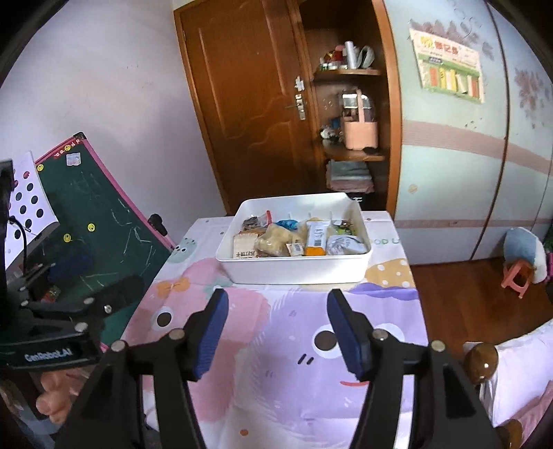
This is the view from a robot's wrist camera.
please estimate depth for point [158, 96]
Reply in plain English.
That's 37.1 inches.

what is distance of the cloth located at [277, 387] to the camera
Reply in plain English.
Around 10.8 inches.

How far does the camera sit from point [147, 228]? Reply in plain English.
About 28.5 inches.

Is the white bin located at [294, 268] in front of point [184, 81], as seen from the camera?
Yes

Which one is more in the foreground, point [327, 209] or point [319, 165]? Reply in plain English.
Point [327, 209], I think.

